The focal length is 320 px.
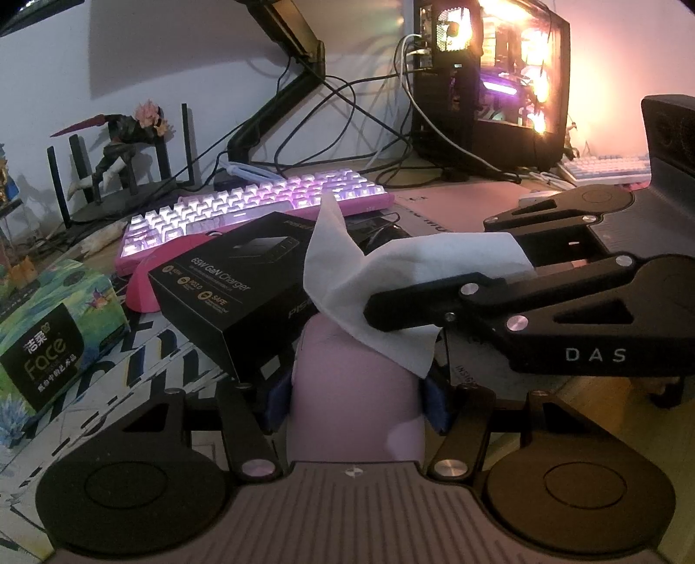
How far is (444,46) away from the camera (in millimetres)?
494

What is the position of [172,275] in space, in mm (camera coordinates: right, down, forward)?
(-120, -15, 188)

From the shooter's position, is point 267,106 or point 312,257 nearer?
point 312,257

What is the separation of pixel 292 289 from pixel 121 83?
573mm

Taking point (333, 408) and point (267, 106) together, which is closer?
point (333, 408)

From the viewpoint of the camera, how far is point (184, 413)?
8.0cm

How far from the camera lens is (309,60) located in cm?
46.4

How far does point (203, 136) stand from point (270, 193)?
0.298 m

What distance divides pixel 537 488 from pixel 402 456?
2.24 inches

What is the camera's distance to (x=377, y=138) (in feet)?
2.129

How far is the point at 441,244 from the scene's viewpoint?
11.1 cm

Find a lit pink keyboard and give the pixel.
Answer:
(256, 208)

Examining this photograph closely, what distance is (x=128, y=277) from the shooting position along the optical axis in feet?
0.835

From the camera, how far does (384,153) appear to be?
0.646m

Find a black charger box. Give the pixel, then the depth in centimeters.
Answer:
(243, 277), 18.5 centimeters

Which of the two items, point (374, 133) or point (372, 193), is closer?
point (372, 193)

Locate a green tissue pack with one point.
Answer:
(48, 330)

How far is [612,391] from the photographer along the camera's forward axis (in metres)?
0.153

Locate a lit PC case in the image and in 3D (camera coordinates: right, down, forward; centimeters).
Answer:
[500,82], at (30.6, -45.8, 52.8)

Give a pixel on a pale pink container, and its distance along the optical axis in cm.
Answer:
[356,391], 10.8 cm

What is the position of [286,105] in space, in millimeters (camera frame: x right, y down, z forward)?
(-126, -354, 511)

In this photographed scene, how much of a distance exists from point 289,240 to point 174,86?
19.03 inches
